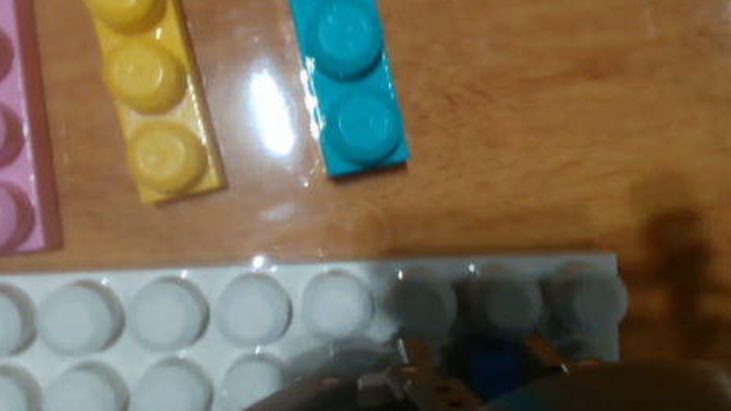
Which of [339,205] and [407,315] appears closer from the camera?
[407,315]

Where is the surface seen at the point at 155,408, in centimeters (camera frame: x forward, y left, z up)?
(26.8, 7.7, -7.5)

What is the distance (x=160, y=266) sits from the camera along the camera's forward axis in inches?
11.79

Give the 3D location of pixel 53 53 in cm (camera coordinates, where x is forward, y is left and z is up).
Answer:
(29.3, 12.7, 6.2)

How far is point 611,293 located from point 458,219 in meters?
0.068

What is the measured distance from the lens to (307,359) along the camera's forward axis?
0.280 meters

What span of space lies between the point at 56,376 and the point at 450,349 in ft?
0.482

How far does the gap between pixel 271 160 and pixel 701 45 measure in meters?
0.190

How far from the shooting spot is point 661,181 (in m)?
0.313

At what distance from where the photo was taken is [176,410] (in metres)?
0.268

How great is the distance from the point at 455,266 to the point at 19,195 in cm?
16.7

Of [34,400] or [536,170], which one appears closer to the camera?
[34,400]

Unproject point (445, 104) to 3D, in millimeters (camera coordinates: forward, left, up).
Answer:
(305, -34, 43)

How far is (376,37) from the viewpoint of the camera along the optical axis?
0.249 m

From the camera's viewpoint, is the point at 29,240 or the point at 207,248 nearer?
the point at 29,240

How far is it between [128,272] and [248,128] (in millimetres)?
75

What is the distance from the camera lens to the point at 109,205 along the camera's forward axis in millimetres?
297

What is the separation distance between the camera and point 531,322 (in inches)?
10.73

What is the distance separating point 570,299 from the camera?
27.1 centimetres

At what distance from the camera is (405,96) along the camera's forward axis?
304mm

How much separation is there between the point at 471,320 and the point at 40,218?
0.171m
